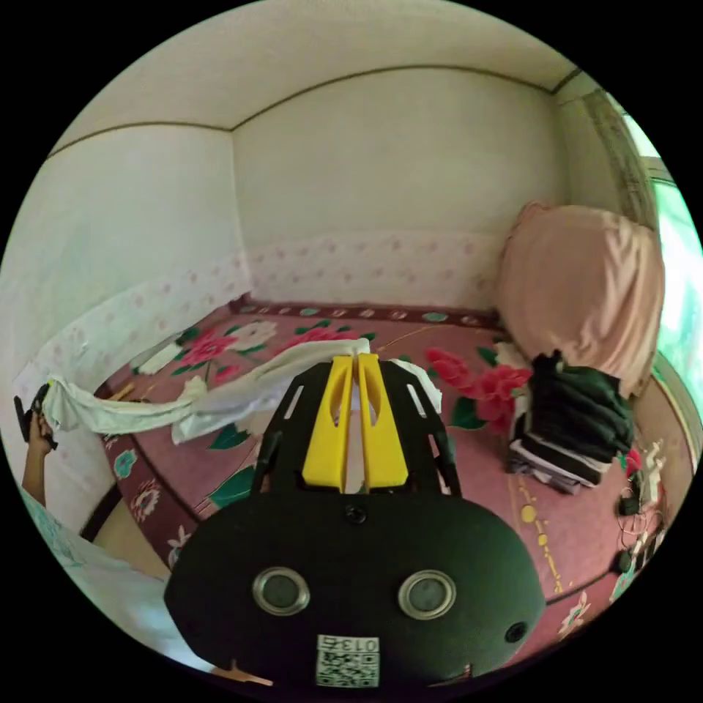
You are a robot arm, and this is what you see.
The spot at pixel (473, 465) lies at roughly 0.66 metres from the camera.
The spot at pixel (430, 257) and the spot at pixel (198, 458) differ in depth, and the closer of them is the spot at pixel (198, 458).
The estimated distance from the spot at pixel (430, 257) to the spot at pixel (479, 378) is 1.17 metres.
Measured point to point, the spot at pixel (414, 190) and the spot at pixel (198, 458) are 2.32 metres apart.
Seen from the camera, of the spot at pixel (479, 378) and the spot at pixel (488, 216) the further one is the spot at pixel (488, 216).
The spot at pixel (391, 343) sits 1.43 metres from the camera.
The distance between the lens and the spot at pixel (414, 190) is 1.36 metres.
